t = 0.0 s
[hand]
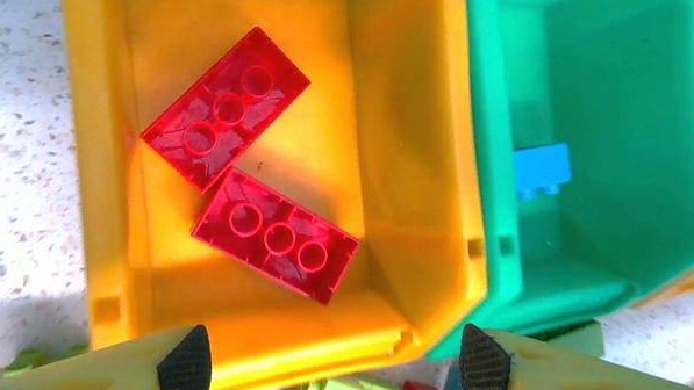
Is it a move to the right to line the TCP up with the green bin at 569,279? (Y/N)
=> Y
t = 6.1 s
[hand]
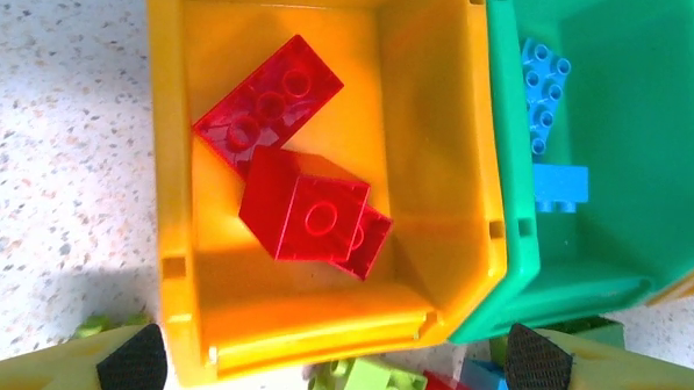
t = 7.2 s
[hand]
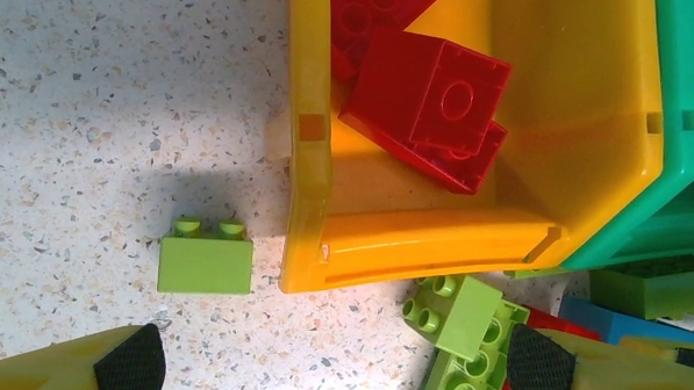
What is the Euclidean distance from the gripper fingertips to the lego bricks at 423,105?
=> approximately 79 mm
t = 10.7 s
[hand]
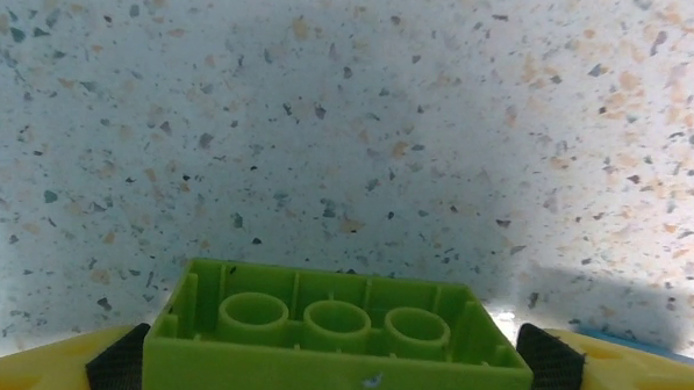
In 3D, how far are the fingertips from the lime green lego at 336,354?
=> approximately 19 mm
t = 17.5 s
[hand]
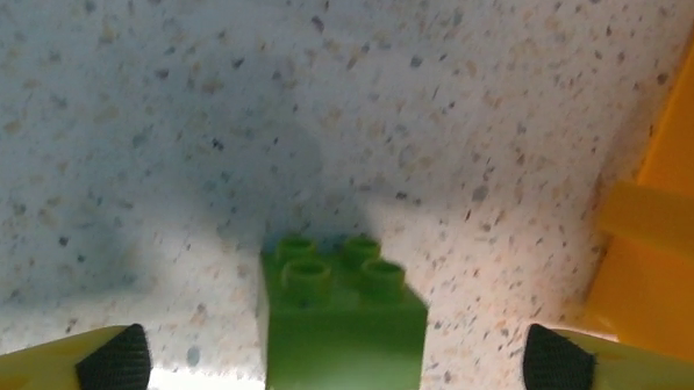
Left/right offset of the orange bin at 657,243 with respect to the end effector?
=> 80 mm right
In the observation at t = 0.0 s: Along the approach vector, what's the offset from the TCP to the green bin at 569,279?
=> approximately 113 mm
